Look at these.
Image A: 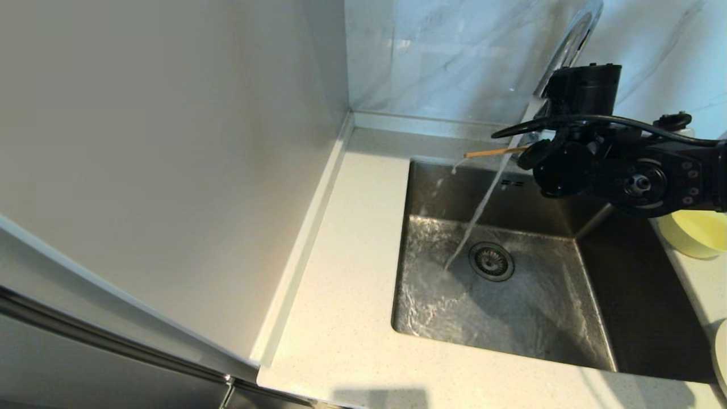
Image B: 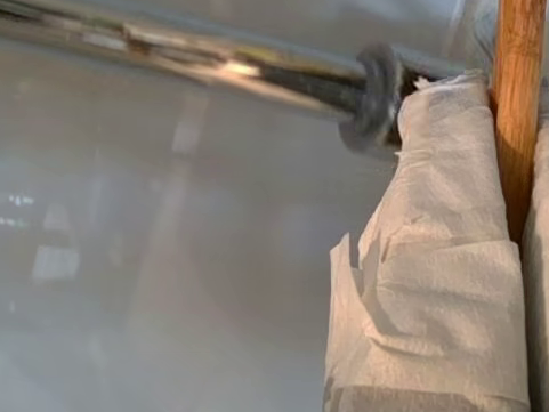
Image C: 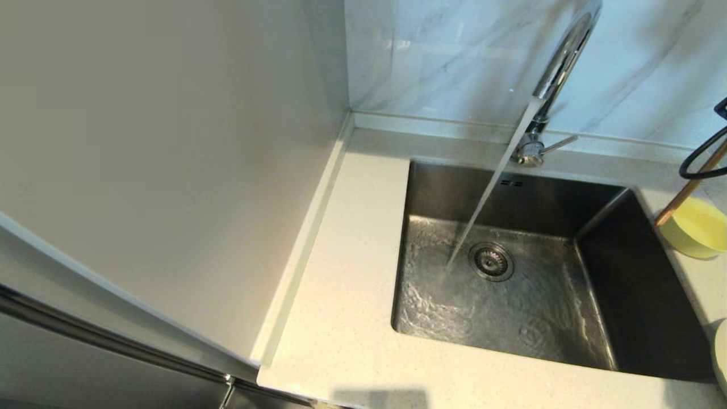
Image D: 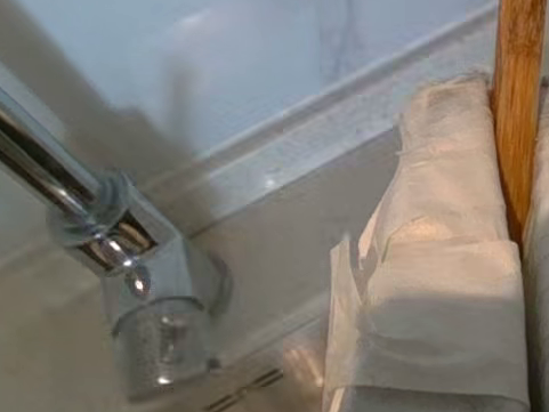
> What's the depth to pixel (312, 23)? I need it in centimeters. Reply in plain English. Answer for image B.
The depth is 33.2cm.
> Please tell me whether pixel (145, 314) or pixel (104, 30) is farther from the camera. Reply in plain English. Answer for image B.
That's pixel (145, 314).
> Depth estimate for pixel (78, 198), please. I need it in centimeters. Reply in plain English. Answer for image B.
32.8cm from the camera.
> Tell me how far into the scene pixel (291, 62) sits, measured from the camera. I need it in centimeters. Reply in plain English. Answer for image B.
Close to 26.5cm.
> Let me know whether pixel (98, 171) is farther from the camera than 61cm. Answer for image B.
no
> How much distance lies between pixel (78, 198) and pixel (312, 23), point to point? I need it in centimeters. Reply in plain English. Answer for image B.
That's roughly 12.4cm.
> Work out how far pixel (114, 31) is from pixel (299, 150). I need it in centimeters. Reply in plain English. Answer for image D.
About 13.6cm apart.
